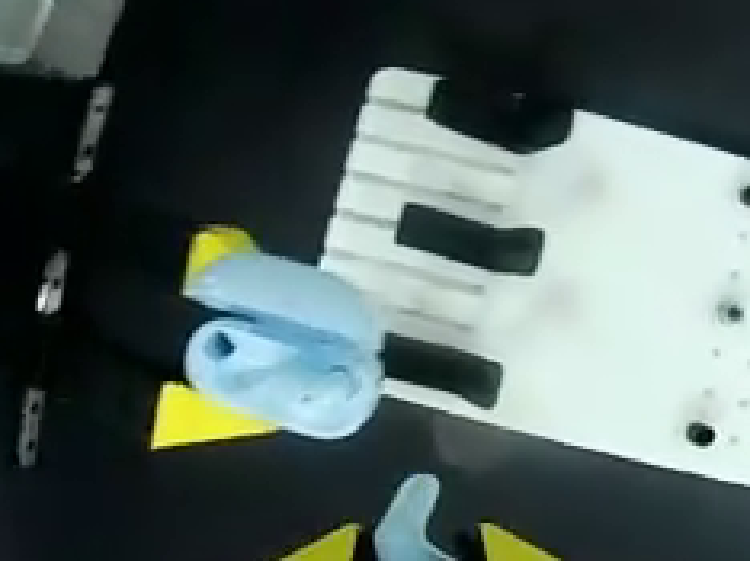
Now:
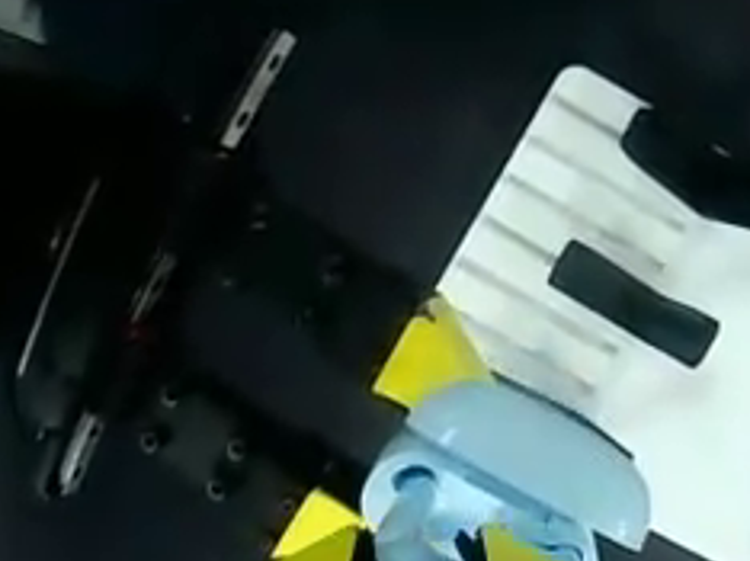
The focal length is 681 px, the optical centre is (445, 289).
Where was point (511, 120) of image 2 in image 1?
[342, 127]
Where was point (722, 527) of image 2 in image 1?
[633, 424]
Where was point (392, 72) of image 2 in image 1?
[243, 117]
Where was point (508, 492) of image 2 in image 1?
[271, 326]
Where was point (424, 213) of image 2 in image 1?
[293, 221]
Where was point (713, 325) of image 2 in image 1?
[537, 234]
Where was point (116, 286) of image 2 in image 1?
[25, 287]
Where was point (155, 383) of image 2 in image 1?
[62, 351]
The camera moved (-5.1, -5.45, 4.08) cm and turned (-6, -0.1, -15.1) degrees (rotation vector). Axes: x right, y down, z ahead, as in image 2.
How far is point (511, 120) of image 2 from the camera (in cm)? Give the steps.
In image 1: (342, 127)
Lens distortion: small
Without the rotation = (342, 127) rotated by (6, 0.1, 15.1) degrees = (397, 28)
Disparity in x = 397 − 511 = -114 px
Pixels from centre = 397 − 445 = -48 px
Depth = (focal length × move right − pixels from centre × move ahead) / disparity = (681 × (-5.1) − (-48) × 4.08) / (-114) = (-3473.1 − (-195.84)) / (-114) = -3277.26 / (-114) = 28.7 cm
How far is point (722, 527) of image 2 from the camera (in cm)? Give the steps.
In image 1: (633, 424)
Lens distortion: too large to triangulate
Estimated depth ≈ 27.6 cm
